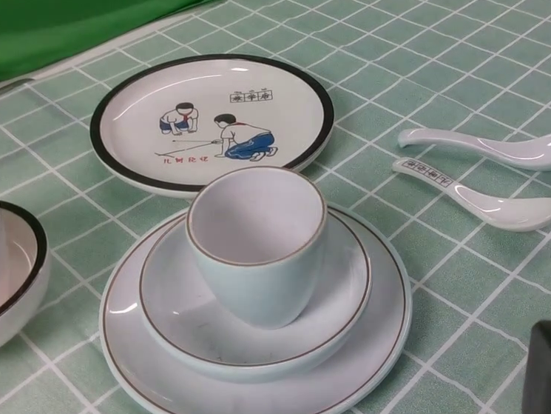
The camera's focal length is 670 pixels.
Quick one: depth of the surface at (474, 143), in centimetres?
Approximately 50.8 cm
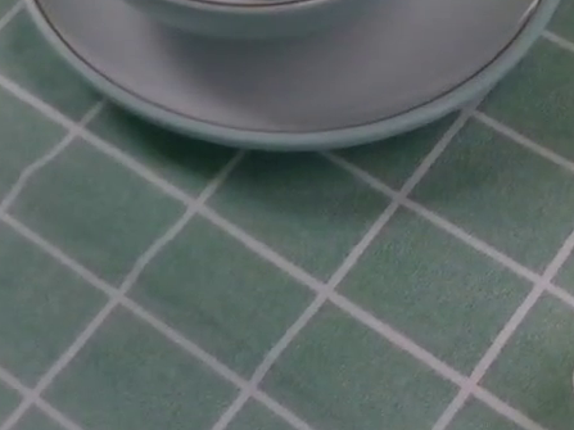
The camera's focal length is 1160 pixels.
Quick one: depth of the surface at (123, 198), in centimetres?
Approximately 35.8 cm
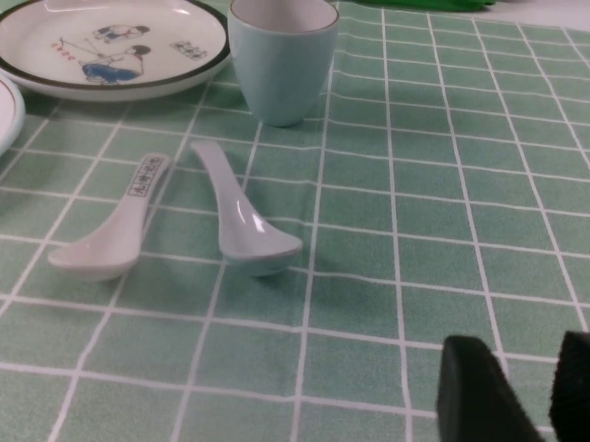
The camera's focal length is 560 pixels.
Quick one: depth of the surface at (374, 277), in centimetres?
Approximately 30.8 cm
